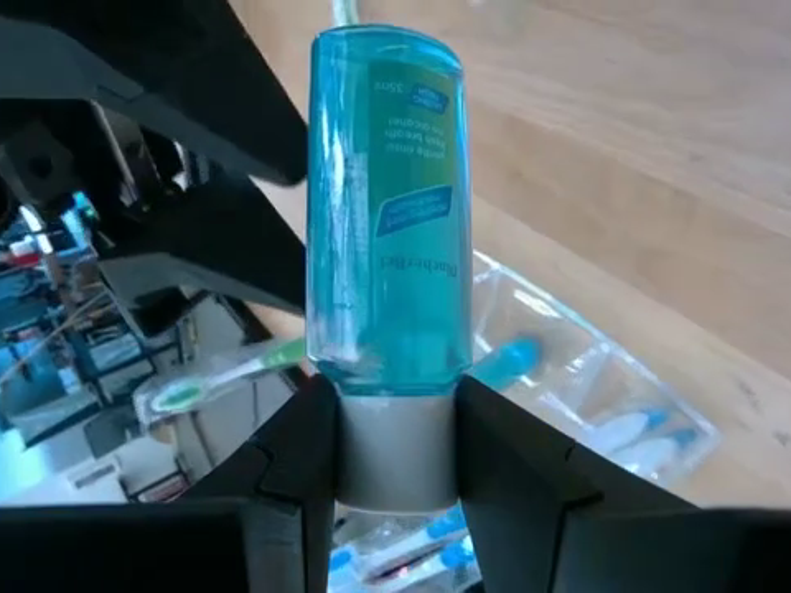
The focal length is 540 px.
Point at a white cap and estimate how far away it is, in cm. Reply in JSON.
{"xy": [397, 429], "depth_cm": 8.9}
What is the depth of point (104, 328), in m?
4.420
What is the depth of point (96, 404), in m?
4.509
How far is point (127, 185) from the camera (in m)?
0.170
